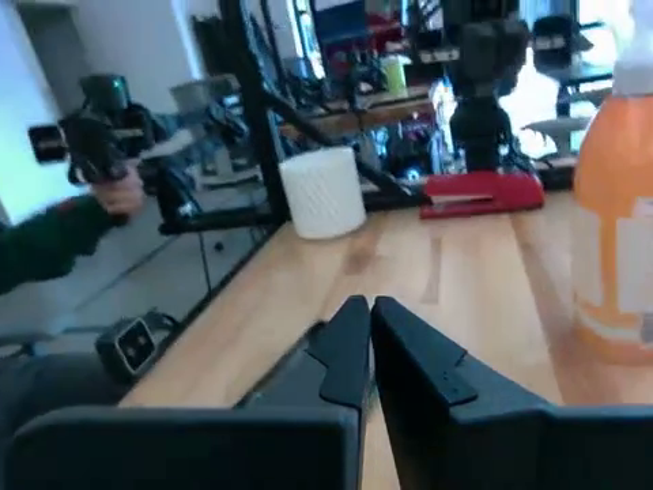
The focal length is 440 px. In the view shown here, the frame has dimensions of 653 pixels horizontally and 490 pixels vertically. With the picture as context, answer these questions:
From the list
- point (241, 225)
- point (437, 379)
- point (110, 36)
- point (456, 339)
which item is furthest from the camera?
point (110, 36)

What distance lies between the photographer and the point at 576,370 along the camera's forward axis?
0.333 metres

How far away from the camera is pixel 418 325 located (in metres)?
0.086

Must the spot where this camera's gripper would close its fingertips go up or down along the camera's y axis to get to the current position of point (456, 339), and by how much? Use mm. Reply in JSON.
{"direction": "down", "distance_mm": 69}

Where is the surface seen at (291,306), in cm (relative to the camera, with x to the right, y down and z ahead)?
(-4.1, 7.3, 52.6)

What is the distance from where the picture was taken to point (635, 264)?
0.968ft

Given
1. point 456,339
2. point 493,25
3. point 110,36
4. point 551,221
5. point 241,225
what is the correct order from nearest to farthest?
point 456,339
point 493,25
point 551,221
point 241,225
point 110,36

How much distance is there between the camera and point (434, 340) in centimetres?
7.9

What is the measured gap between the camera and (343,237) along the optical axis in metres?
0.694

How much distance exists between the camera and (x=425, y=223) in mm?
670

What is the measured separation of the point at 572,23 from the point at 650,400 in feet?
1.388

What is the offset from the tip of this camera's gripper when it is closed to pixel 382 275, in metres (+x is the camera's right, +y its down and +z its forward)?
(0.057, 0.020, 0.441)

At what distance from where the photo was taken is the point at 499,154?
0.690m

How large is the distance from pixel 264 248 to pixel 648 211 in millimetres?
544

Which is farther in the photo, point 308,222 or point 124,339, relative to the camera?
point 308,222

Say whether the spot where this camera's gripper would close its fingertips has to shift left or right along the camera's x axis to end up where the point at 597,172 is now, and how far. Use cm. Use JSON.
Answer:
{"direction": "right", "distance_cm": 17.1}

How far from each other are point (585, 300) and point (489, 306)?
108 mm

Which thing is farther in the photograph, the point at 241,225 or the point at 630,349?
the point at 241,225

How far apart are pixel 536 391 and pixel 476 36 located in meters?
0.384

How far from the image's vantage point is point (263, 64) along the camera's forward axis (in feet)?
2.472

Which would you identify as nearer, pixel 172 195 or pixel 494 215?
pixel 494 215

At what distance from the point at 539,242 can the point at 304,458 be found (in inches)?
22.26

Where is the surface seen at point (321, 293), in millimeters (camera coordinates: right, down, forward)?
(-5, 58, 539)

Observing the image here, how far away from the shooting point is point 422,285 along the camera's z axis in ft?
1.665

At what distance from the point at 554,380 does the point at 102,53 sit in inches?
150.17

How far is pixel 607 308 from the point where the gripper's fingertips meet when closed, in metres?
0.290

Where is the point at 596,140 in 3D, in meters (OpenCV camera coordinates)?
(0.184, -0.071, 0.294)
